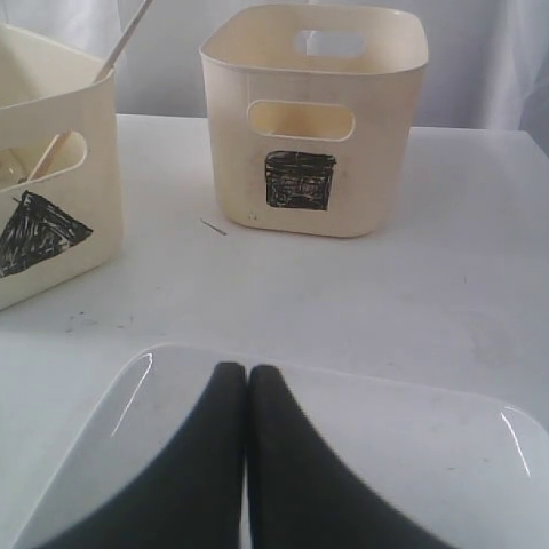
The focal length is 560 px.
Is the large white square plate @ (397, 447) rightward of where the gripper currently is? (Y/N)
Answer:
Y
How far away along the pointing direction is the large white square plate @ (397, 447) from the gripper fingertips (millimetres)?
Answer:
around 157 mm
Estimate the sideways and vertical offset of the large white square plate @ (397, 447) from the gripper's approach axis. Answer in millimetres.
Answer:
right by 87 mm / down by 140 mm
